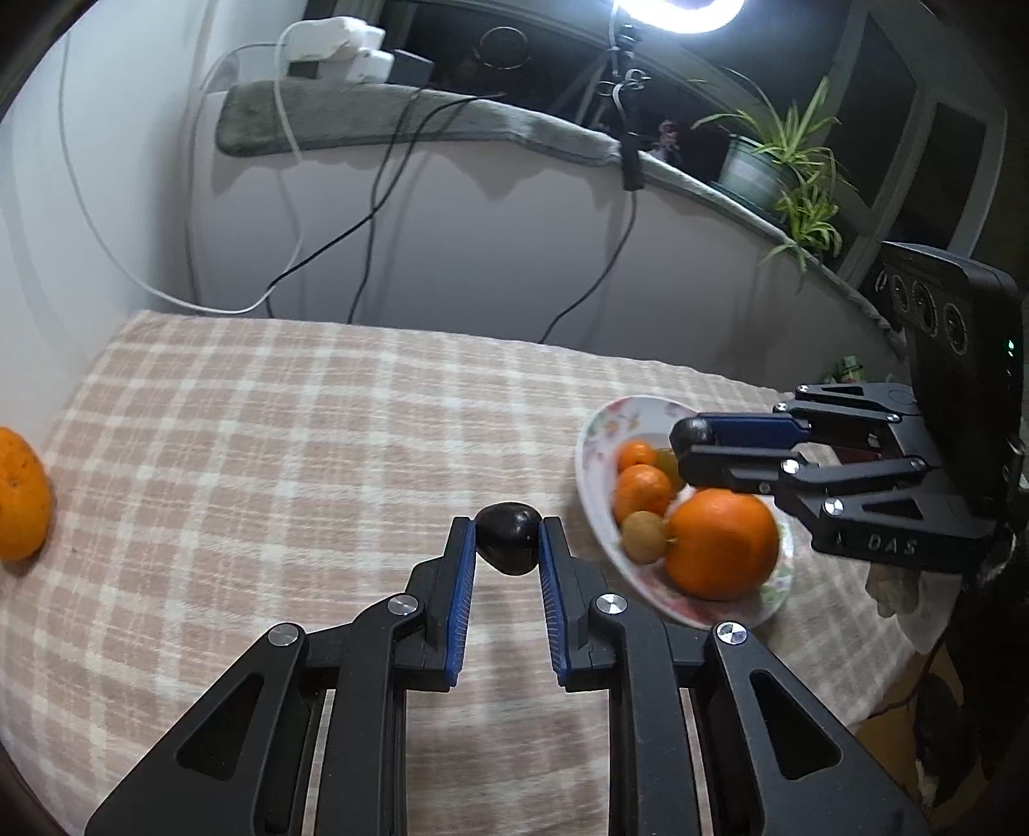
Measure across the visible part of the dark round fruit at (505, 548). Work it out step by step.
Physical span ≈ 2.4 cm
Opposite edges: (504, 574), (509, 501)
Span in pixels = √((509 − 504)² + (574 − 501)²) = 73 px
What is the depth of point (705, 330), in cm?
56.6
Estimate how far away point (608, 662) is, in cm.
6.6
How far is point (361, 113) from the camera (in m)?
0.273
